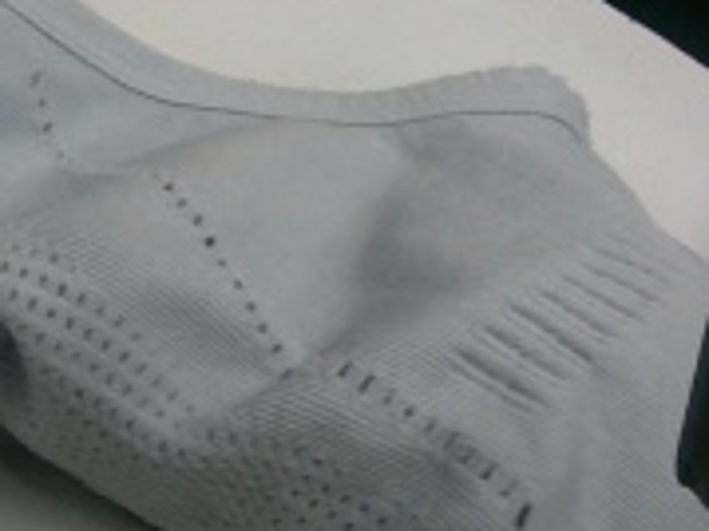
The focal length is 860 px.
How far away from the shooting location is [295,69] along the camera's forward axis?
304mm

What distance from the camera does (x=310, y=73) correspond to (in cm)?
30.6

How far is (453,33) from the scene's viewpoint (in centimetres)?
36.2

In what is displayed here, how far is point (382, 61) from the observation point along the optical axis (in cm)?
32.8

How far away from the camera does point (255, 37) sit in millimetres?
309

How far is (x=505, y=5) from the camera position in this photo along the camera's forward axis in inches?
15.63

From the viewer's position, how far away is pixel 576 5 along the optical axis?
423 millimetres

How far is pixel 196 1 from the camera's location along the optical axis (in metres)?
0.311
